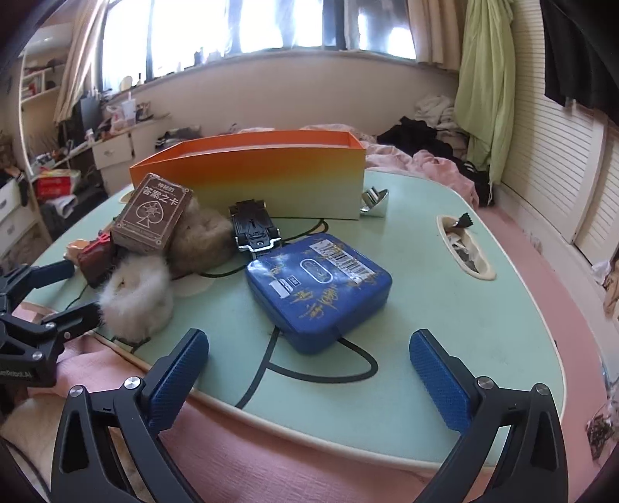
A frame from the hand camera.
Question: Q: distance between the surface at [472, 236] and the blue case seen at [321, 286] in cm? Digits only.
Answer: 18.6

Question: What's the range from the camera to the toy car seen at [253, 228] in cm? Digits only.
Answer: 16.7

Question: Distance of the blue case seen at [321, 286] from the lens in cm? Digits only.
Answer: 12.1

